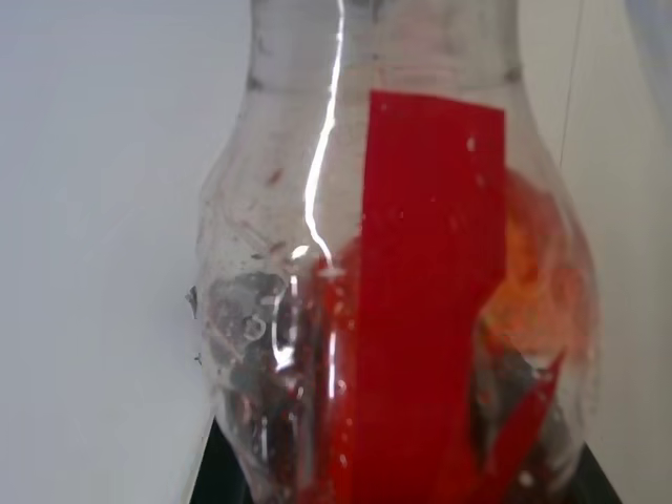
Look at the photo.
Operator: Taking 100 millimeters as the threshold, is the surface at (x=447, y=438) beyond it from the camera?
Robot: no
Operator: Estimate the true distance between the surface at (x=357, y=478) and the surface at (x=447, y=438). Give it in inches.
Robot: Close to 0.6 inches.
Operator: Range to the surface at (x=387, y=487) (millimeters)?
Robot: The surface at (x=387, y=487) sits about 60 millimeters away.
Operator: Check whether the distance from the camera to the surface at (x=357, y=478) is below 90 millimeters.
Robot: yes
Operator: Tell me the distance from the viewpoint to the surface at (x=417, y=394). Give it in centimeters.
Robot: Approximately 8.2 centimeters.
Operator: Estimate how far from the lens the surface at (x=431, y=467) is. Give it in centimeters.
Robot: Close to 6.1 centimeters.
